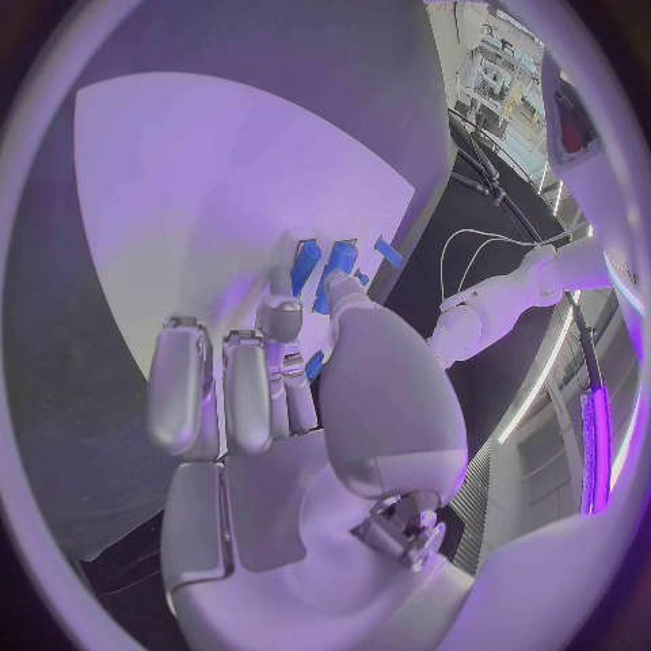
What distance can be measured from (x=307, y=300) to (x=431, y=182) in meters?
0.402

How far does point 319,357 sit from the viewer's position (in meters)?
0.372

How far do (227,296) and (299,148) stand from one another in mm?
85

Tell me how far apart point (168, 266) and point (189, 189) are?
31mm

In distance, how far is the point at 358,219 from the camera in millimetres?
179

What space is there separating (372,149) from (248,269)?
0.441ft

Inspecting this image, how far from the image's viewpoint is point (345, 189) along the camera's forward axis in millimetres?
135

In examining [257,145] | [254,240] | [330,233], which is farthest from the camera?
[330,233]

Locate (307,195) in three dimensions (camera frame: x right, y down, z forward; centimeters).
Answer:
(-0.8, -6.9, 11.1)

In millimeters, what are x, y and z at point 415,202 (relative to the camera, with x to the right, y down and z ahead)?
(196, -199, 312)

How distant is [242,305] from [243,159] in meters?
0.079

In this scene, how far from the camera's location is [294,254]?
0.447 feet

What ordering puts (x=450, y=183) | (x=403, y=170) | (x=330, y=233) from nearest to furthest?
(x=330, y=233) → (x=403, y=170) → (x=450, y=183)

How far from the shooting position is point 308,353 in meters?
0.317

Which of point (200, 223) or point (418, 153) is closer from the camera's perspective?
point (200, 223)

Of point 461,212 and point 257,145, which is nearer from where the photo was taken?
point 257,145

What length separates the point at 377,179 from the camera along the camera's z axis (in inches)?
6.39

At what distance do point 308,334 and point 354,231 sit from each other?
5.00 inches

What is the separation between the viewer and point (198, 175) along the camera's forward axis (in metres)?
0.058

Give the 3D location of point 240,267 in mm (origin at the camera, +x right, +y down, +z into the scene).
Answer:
(-49, -28, 105)

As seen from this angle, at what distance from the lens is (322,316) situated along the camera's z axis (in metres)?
0.257

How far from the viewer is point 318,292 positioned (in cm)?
17.3
